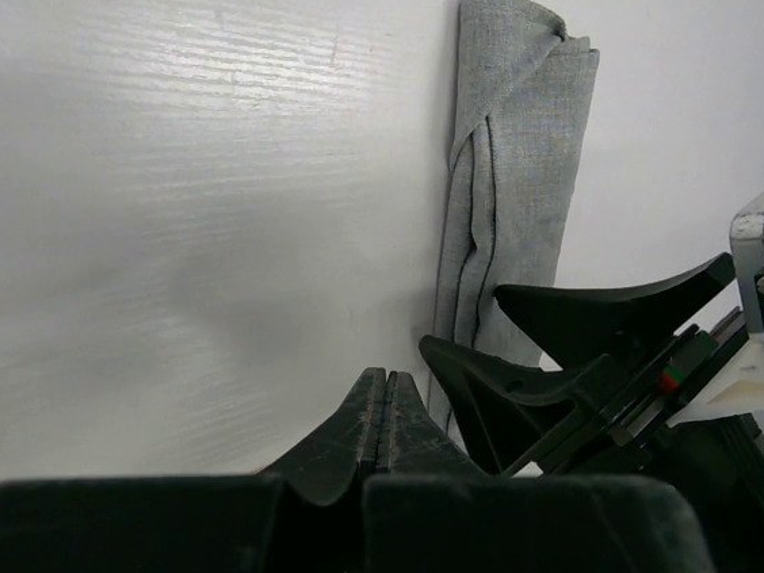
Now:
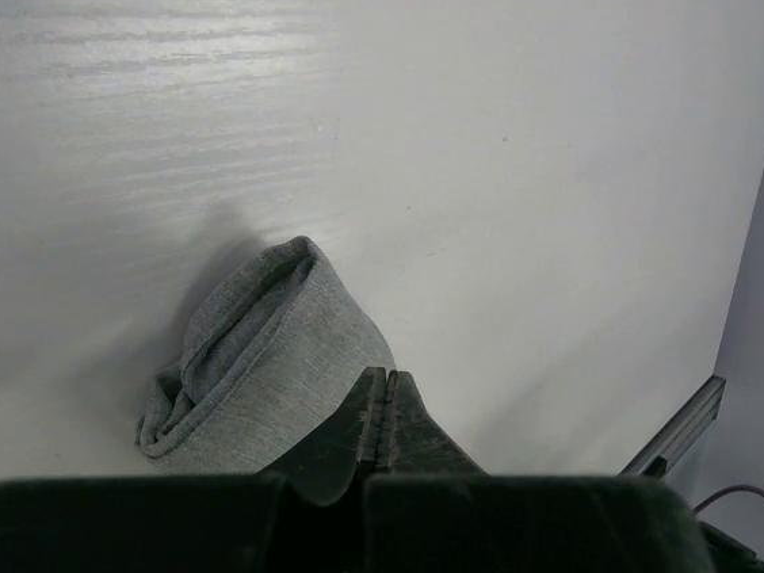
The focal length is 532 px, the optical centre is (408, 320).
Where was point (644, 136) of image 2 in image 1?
[700, 41]
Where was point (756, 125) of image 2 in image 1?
out of view
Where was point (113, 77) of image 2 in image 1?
out of view
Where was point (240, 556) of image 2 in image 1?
on the gripper
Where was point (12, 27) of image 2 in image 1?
out of view
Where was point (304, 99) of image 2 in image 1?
out of view
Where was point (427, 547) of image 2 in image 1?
on the gripper
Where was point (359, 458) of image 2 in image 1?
on the gripper
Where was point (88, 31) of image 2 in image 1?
out of view
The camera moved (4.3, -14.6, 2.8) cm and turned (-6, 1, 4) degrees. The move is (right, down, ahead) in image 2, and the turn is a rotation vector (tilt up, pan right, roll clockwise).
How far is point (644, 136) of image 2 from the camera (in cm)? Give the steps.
Same point in image 1: (700, 41)
Lens distortion: small
With the camera's turn undone = (700, 41) rotated by (6, -1, -4) degrees = (684, -52)
Parallax in y = -52 - 136 = -188 px
Pixels from centre = -52 - 320 = -372 px
Depth = (focal length · move down - pixels from centre · move ahead) / parallax = (532 · (-14.6) - (-372) · 2.8) / (-188) = (-7767.2 - (-1041.6)) / (-188) = -6725.6 / (-188) = 35.8 cm
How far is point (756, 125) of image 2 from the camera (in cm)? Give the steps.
Same point in image 1: out of view, so can't triangulate
Estimated depth ≈ 51.9 cm
